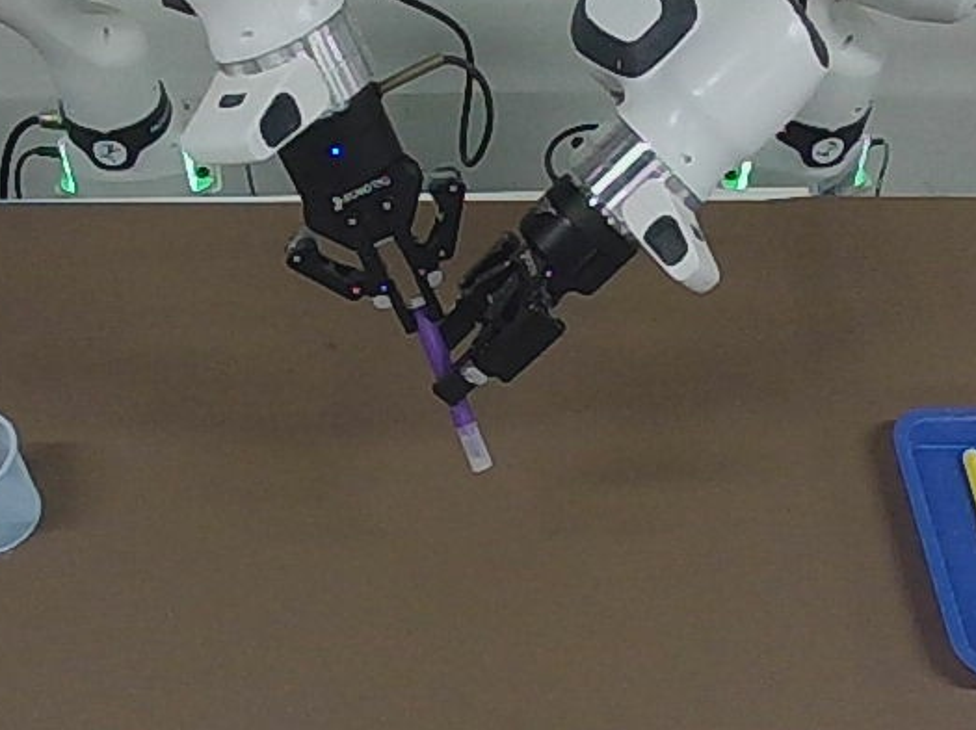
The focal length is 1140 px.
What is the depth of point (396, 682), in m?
0.925
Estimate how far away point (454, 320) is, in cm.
83.9
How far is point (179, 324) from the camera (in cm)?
113.6
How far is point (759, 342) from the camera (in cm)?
113.8
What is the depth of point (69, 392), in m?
1.086
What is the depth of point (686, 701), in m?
0.920
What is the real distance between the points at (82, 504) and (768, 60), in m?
0.684
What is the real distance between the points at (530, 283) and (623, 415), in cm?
33.2
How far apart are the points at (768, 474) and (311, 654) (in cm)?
44.3
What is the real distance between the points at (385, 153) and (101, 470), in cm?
47.8
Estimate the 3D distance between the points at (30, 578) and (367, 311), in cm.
40.9
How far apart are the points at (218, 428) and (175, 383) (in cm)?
7.1
